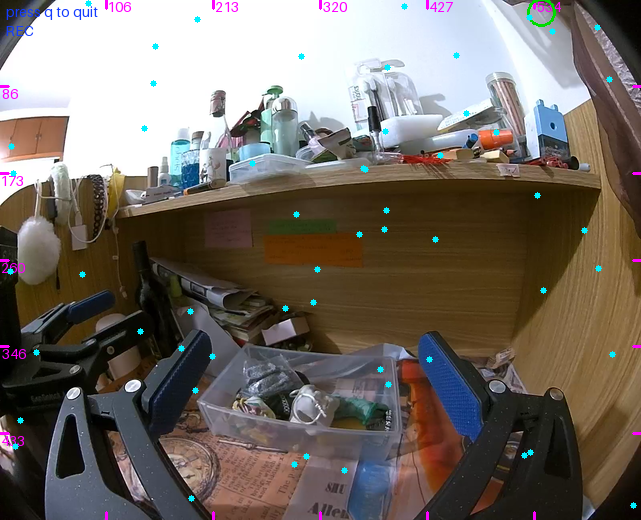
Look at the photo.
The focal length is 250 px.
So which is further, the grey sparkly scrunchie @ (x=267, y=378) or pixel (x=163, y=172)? pixel (x=163, y=172)
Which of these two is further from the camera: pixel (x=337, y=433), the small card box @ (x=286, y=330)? small card box @ (x=286, y=330)
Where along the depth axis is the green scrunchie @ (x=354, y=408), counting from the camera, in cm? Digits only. 28.5
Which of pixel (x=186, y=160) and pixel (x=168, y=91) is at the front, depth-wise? pixel (x=186, y=160)
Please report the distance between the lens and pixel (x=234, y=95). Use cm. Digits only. 48.4
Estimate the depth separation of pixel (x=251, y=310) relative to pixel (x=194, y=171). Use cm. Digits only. 14.0
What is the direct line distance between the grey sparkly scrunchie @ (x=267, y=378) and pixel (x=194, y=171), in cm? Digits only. 33.4
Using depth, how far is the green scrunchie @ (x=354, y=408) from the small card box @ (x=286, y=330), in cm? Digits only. 21.3
